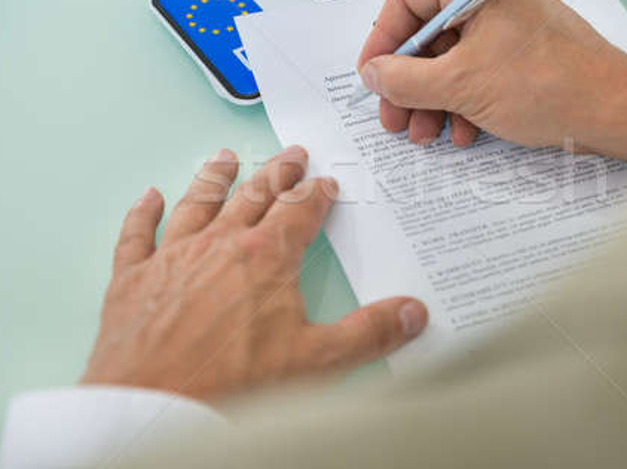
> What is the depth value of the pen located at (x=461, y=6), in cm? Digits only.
49.1
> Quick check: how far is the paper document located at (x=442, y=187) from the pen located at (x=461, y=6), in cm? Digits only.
9.5
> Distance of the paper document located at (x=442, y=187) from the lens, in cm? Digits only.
49.2
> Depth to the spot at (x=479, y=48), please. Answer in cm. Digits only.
49.3
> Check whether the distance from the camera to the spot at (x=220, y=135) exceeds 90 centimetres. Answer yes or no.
no
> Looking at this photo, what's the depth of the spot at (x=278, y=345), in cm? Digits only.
42.4
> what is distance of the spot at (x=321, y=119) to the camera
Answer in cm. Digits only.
51.7
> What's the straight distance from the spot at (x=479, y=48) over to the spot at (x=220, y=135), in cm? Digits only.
15.2
